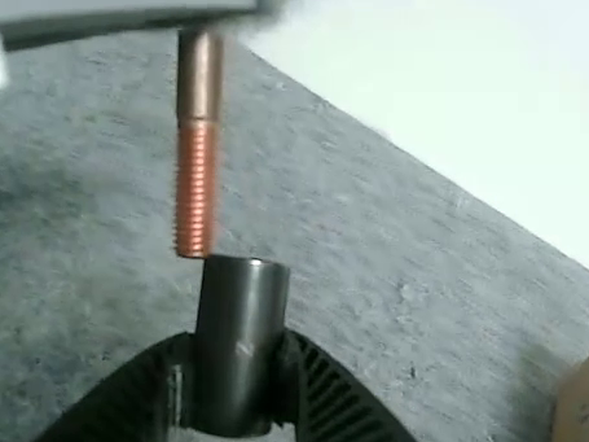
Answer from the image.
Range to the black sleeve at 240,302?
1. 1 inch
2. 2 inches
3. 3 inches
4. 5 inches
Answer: 4
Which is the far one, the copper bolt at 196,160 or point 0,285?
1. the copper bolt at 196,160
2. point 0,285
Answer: 2
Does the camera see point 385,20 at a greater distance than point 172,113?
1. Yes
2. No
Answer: 1
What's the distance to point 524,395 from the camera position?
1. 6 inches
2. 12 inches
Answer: 2
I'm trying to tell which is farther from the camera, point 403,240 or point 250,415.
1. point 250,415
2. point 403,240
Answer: 2
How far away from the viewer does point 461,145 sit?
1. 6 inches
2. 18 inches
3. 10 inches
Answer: 2
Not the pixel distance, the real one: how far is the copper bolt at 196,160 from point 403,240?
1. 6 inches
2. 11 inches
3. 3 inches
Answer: 2
